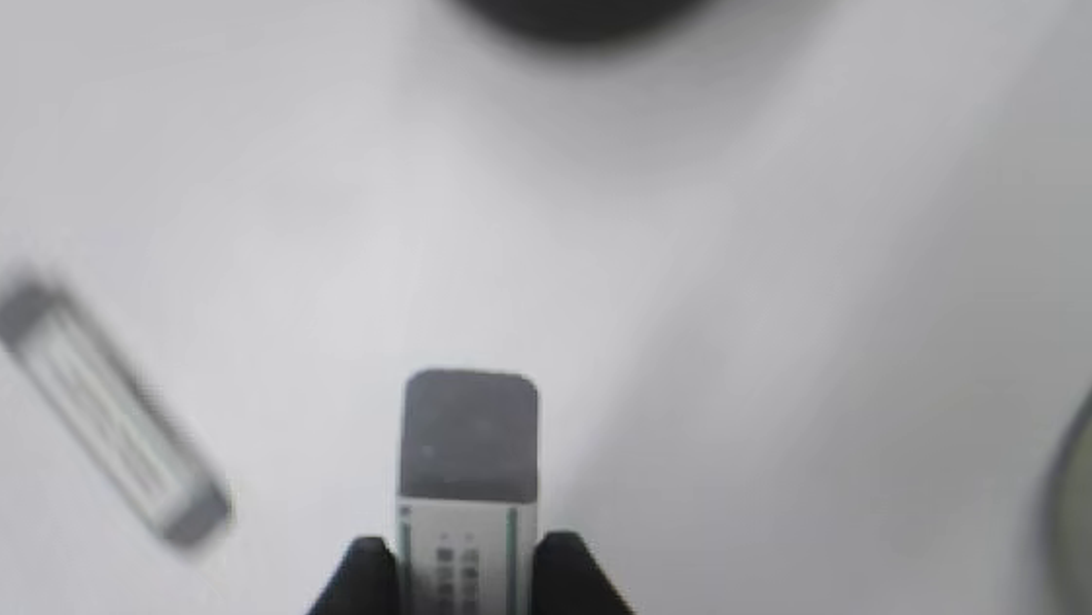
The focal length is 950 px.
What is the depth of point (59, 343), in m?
0.20
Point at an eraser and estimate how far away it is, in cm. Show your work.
Position in the image: (466, 561)
Edge pixels: (401, 613), (528, 613)
Apparent size = 528 − 401 = 127 px
Actual size ≈ 1.4 cm
Depth = focal length × actual size / apparent size = 950 × 1.4 / 127 = 10.5 cm
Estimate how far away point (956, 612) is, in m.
0.20
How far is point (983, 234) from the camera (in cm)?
18.8
